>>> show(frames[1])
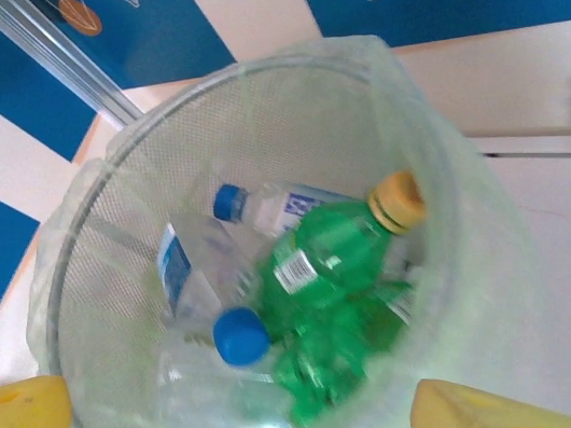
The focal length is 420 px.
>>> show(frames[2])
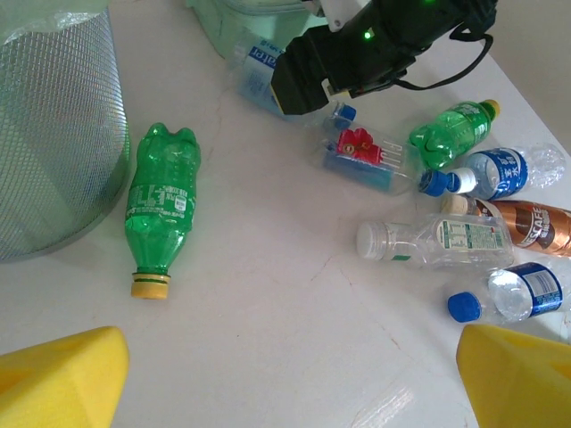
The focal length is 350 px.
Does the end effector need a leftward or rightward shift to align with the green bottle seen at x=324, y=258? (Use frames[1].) Right!
